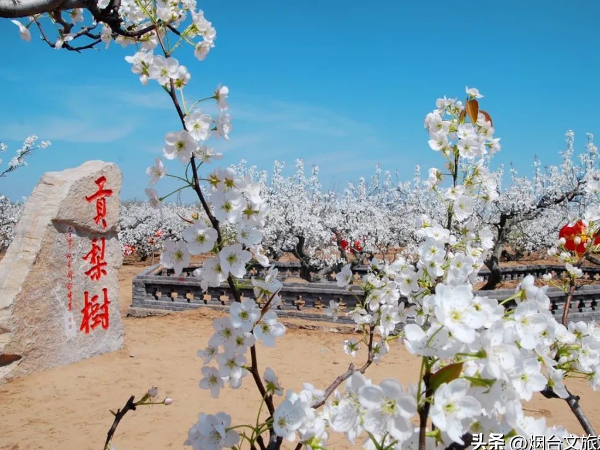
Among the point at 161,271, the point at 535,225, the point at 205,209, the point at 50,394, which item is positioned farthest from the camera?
the point at 535,225

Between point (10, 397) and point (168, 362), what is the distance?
70.6 inches

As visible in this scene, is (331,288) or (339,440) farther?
(331,288)

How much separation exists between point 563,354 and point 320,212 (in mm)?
12922

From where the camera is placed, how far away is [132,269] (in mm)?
14805

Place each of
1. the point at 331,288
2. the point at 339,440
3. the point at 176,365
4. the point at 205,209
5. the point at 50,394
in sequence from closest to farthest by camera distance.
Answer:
the point at 205,209, the point at 339,440, the point at 50,394, the point at 176,365, the point at 331,288

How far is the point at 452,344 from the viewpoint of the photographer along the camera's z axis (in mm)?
763

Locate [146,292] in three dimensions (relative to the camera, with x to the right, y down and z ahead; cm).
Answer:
(-294, 130, 840)

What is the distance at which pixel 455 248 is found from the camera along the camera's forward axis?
215cm

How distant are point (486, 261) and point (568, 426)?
5.89 metres

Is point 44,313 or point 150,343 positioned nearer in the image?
point 44,313

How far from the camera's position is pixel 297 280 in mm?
11914

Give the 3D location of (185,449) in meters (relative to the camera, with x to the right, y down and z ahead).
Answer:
(-0.95, 1.87, 3.64)

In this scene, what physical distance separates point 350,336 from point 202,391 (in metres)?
2.70

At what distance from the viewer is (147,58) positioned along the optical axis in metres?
1.22

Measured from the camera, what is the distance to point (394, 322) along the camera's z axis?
2.12 m

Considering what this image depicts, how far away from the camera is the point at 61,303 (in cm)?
545

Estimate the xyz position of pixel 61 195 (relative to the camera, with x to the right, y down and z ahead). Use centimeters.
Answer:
(-297, -36, 546)

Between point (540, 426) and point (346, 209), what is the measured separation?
13426 mm

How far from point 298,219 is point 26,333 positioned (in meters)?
7.54

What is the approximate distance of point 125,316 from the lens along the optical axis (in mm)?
8245

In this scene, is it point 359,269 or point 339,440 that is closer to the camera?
point 339,440

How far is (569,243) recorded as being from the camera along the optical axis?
320cm
